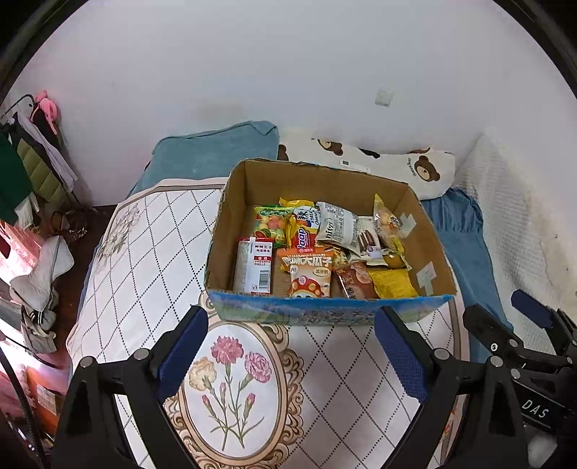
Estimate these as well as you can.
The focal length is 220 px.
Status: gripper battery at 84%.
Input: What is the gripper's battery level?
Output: The gripper's battery is at 84%.
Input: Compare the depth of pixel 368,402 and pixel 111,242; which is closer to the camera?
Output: Pixel 368,402.
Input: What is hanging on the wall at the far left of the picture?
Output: Clothes
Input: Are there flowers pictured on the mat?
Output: Yes, there are.
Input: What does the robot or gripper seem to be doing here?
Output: It seems to be picking up or sorting snack packets in a cardboard box.
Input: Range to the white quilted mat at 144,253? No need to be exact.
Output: 32 cm.
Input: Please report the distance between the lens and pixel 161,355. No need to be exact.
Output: 6 cm.
